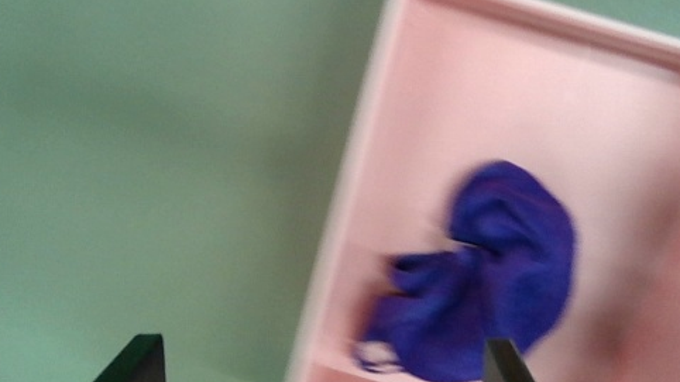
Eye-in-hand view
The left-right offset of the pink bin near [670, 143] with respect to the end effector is 21.8 cm to the right.
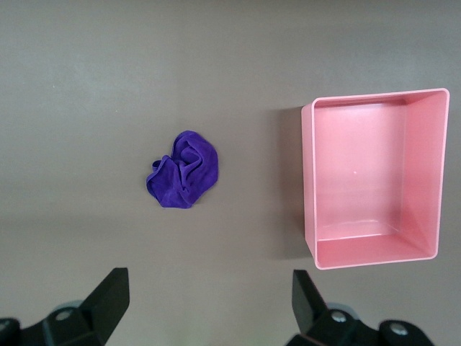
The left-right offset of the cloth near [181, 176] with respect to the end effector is 8.5 cm to the left.
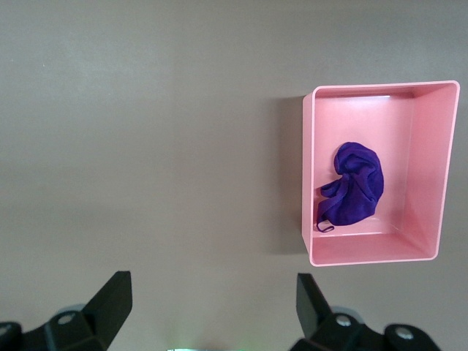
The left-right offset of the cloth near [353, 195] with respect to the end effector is 24.0 cm to the right.
